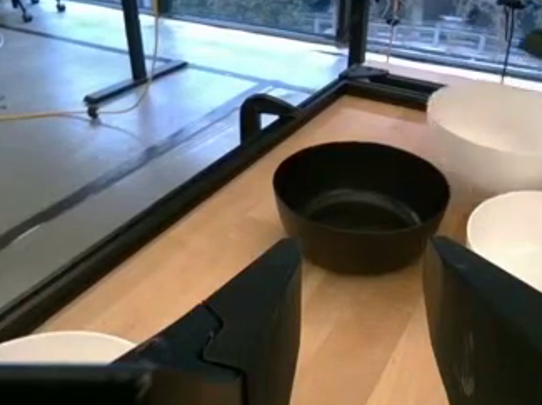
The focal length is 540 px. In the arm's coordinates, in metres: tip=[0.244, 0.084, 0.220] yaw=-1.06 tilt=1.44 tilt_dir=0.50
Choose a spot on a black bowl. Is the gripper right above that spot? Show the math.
Black bowl: at (362, 195)
Going straight down, the gripper lands: below the image
Offset right in the image ≈ 0.047 m
Offset up in the image ≈ 0.395 m
Image right, in the arm's axes = (cos(yaw), sin(yaw)) = (cos(-1.06), sin(-1.06)) = (0.489, -0.872)
Image up, in the arm's axes = (-sin(yaw), cos(yaw)) = (0.872, 0.489)
Move = offset right · image right + offset up · image up = 0.047 · (0.489, -0.872) + 0.395 · (0.872, 0.489) = (0.367, 0.152) m
Target = tip + move = (0.244, 0.084) + (0.367, 0.152) = (0.611, 0.236) m
Distance to move = √(0.367² + 0.152²) = 0.397 m
Lined up (within 0.02 m)? 0.397 ≥ 0.02, so no
